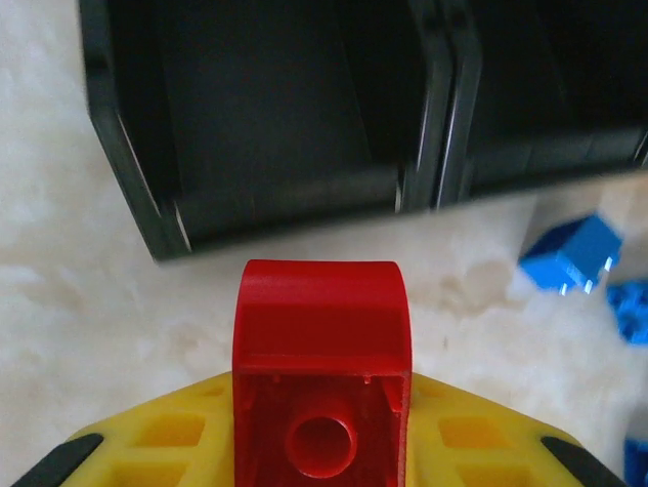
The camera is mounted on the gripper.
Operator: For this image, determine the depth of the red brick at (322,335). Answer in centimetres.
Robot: 6.9
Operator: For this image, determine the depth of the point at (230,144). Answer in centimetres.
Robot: 20.4
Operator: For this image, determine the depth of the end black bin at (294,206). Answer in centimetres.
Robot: 16.5
